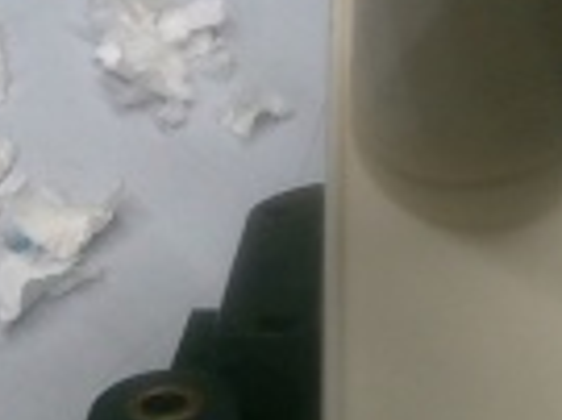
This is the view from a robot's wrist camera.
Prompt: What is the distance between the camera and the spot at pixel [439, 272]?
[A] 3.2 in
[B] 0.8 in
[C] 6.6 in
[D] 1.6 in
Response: A

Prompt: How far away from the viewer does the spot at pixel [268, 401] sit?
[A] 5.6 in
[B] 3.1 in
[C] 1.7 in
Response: B

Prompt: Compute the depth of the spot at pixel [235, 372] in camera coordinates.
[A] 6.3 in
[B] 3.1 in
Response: B

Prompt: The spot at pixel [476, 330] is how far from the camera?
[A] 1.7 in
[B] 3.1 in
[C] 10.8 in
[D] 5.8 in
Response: B

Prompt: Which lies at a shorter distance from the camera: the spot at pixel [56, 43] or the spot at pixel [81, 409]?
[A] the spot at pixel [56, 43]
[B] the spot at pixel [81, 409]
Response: B

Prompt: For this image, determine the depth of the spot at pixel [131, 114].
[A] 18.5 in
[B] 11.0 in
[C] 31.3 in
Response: B

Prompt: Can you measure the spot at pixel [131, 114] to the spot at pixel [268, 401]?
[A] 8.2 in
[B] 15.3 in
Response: A

